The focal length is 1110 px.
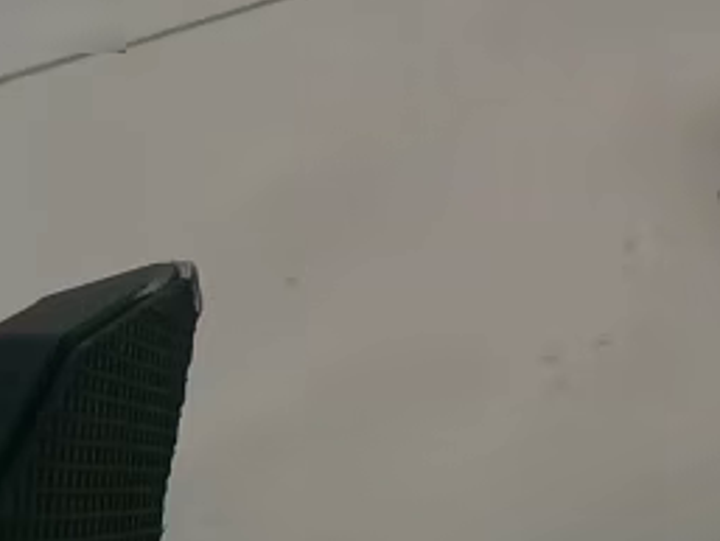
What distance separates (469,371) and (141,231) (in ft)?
0.302

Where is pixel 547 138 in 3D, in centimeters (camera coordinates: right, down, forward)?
(5.4, -3.8, 31.3)

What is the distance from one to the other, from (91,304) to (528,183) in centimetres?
22.2

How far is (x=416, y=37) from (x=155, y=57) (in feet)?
0.260

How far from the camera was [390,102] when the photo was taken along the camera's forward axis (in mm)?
322

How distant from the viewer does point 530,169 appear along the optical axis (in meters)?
0.305

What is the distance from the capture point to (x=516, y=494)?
0.779 ft

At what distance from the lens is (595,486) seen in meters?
0.239

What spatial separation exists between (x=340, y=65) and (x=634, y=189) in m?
0.097

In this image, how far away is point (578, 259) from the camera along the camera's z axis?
0.283 meters

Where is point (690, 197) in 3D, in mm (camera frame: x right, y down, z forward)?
(91, -20, 298)

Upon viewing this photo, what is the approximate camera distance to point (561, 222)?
29.1cm

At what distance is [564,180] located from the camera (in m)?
0.302

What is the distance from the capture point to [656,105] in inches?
12.75

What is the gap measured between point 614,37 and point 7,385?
30.0cm

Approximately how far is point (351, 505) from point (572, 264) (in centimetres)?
8.8

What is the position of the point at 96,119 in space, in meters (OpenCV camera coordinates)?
(-0.073, -0.043, 0.317)

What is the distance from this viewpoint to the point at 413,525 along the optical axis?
0.765ft
